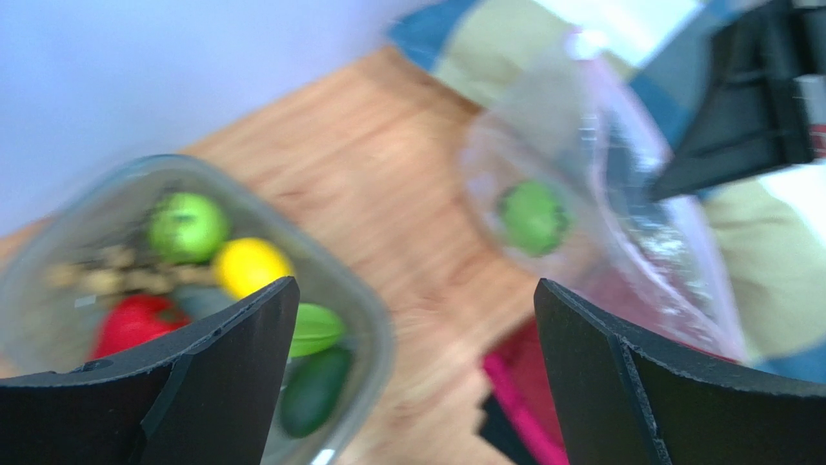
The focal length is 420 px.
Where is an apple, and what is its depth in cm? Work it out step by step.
Pixel: (190, 223)
Edges: (189, 192), (189, 262)
Apparent size = 262 − 192 = 70 px
Real size ≈ 7.5 cm
Distance from the camera = focal length × real size ÷ apparent size = 420 × 7.5 ÷ 70 = 45.0 cm
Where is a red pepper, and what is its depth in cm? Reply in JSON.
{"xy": [144, 317], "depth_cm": 40.0}
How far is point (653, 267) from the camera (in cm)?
29.4
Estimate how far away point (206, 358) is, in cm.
8.5
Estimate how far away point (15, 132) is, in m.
0.397
